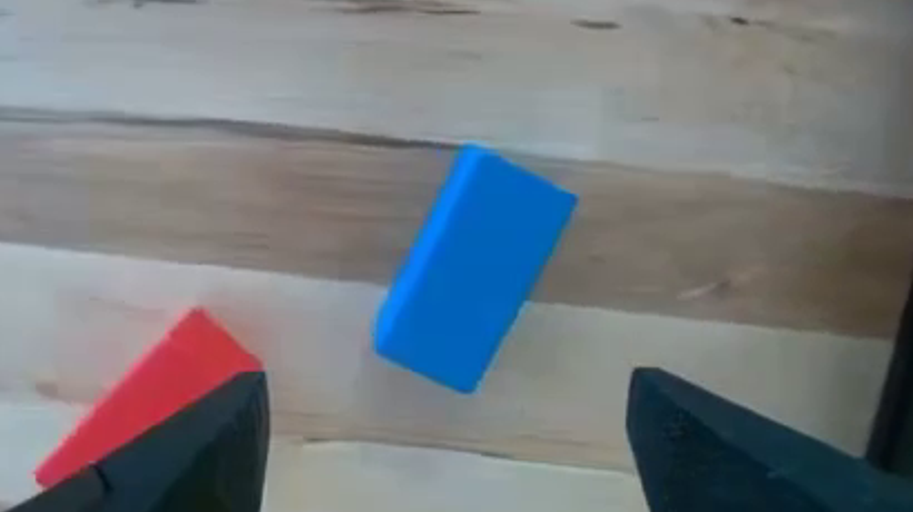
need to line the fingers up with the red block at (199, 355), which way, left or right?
left

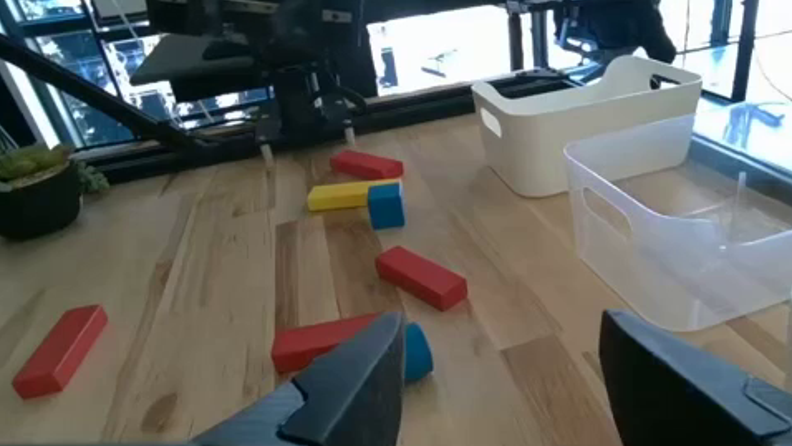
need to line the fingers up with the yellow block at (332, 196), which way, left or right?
left

